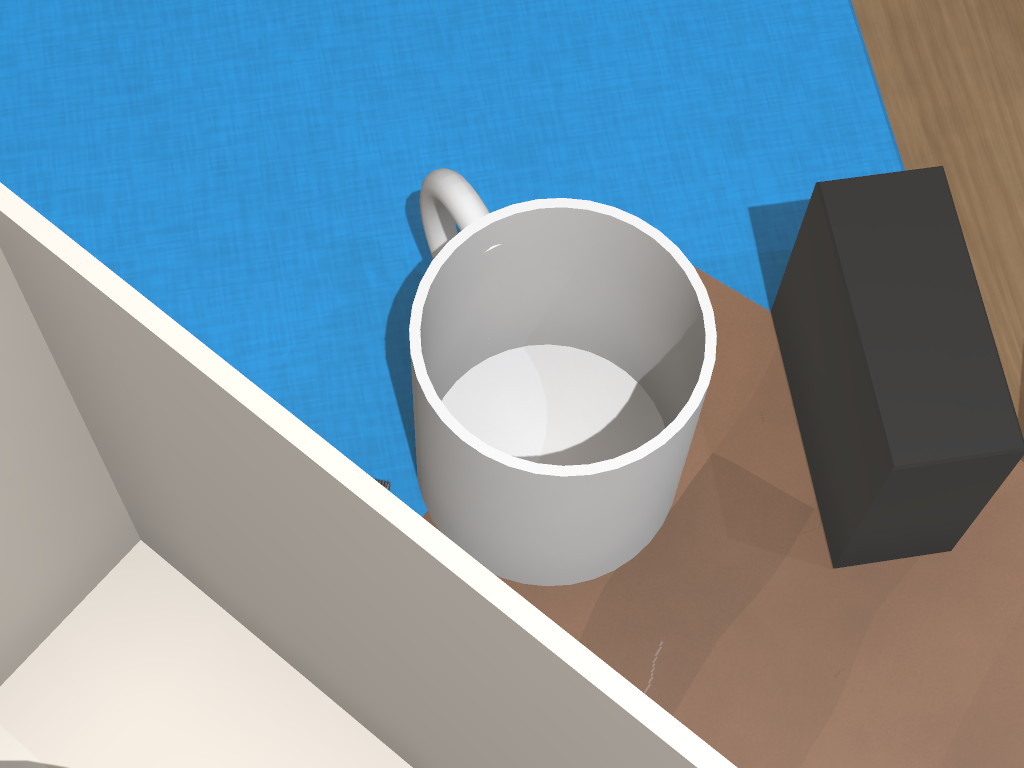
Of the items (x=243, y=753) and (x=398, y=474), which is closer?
(x=243, y=753)

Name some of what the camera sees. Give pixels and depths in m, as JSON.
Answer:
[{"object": "box", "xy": [893, 368], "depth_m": 0.509}]

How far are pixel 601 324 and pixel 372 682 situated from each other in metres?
0.149

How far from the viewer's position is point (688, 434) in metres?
0.510

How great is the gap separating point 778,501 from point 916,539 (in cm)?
4.6

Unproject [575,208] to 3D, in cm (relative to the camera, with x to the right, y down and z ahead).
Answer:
(1.8, -4.9, 51.7)

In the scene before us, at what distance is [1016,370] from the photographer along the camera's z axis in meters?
1.617

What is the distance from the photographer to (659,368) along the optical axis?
0.571 meters

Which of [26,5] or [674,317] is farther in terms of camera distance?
[26,5]

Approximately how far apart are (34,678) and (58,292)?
0.656 feet

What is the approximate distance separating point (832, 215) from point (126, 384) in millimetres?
217

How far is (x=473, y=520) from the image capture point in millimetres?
539

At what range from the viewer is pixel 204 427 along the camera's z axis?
1.289 ft

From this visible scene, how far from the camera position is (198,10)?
65.4 centimetres

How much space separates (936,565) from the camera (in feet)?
1.895

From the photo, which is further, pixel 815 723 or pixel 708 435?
pixel 708 435

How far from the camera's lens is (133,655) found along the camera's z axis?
556 millimetres

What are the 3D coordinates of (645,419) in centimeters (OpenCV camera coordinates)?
(4.3, 1.1, 59.1)
